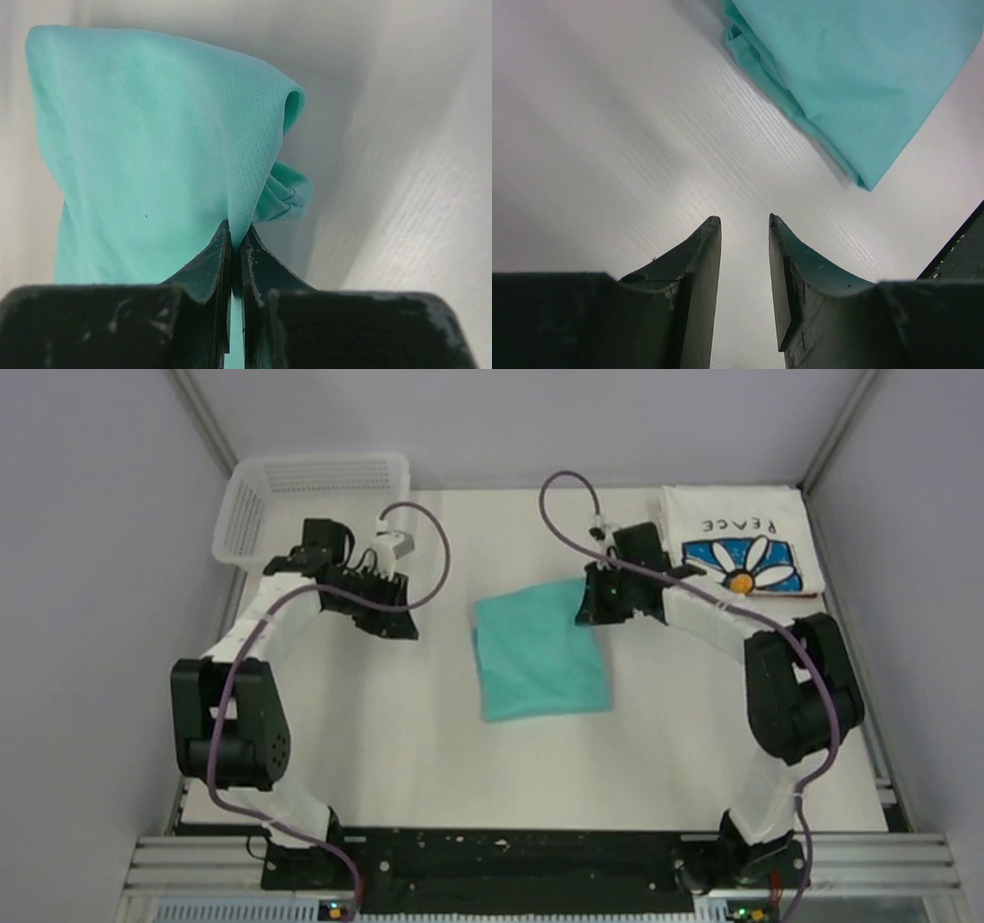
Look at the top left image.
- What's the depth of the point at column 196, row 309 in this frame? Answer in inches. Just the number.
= 1.6
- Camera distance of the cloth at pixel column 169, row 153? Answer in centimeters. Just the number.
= 16.5
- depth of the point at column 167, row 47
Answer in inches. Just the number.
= 5.8
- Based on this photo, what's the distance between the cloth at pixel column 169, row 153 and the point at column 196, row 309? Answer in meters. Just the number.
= 0.133
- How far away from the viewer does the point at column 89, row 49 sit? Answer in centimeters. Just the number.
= 17.2
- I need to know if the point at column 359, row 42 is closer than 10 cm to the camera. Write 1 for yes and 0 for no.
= 0
